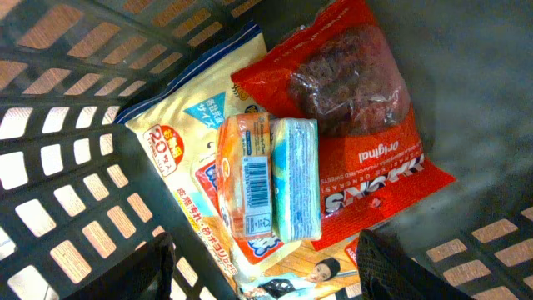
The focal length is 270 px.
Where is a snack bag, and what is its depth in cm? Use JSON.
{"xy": [326, 78], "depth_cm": 18.3}
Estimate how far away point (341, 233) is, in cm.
18.9
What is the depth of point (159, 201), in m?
0.24
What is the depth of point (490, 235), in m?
0.20
